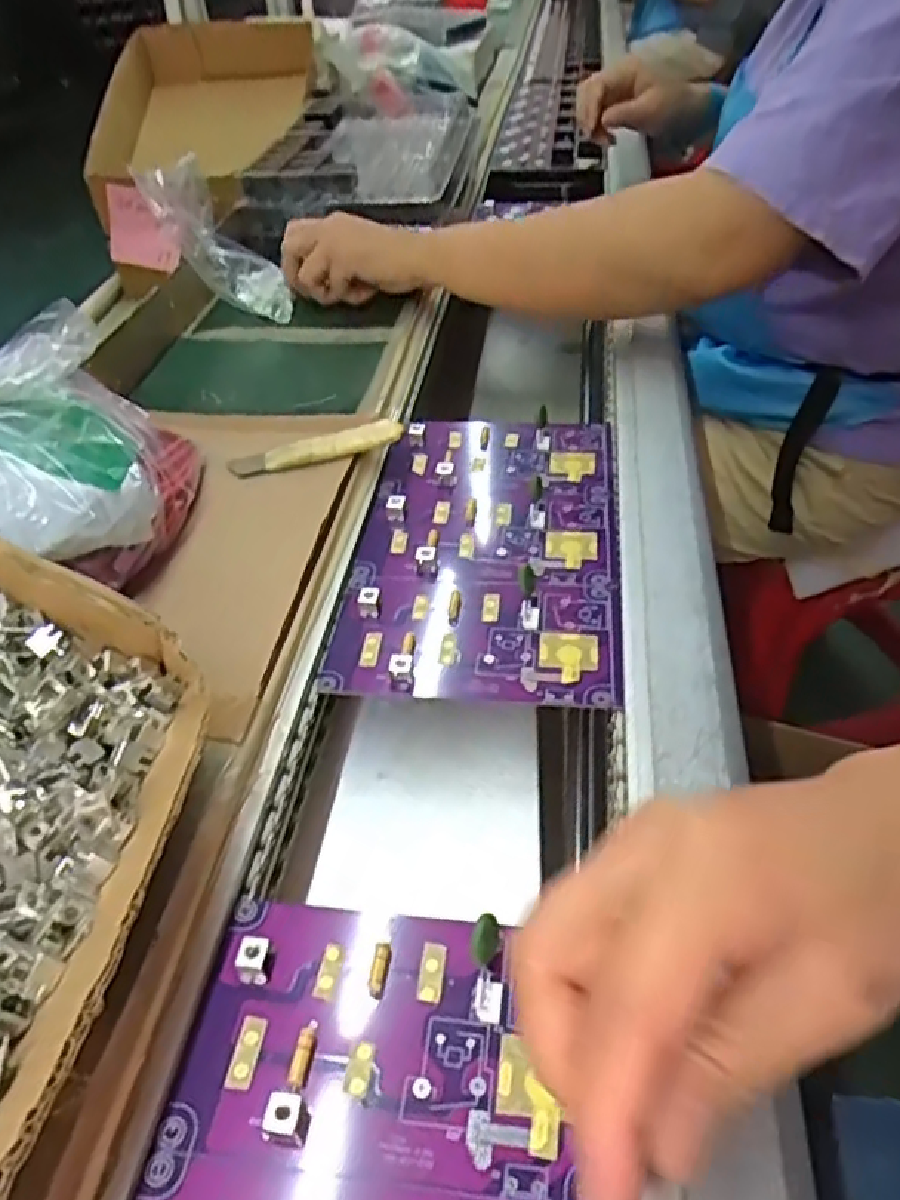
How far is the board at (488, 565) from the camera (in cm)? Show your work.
Edges: (319, 668), (622, 668)
True size ≈ 17.3 cm
Apparent size = 622 − 319 = 303 px
Focal length ≈ 840 px
Depth = focal length × true size / apparent size = 840 × 17.3 / 303 = 48.0 cm
